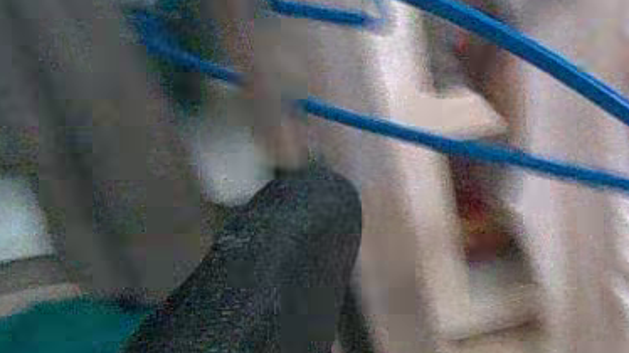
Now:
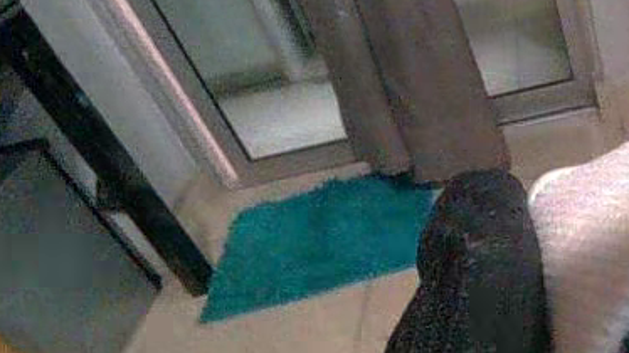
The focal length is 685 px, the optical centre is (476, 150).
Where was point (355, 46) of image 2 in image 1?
[42, 158]
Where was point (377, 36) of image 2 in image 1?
[71, 146]
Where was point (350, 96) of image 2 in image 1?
[40, 215]
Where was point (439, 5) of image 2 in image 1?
[148, 113]
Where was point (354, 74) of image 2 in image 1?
[42, 191]
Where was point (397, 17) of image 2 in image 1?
[93, 127]
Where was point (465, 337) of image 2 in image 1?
on the gripper
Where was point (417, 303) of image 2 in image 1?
on the gripper
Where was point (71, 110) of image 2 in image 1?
out of view
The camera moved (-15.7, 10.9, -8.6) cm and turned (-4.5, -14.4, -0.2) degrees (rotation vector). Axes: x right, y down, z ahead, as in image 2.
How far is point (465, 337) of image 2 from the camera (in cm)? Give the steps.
Match in image 1: it moves with the camera, so can't triangulate
Estimated depth ≈ 6.0 cm
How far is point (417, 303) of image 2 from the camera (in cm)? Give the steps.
Match in image 1: it moves with the camera, so can't triangulate
Estimated depth ≈ 7.0 cm
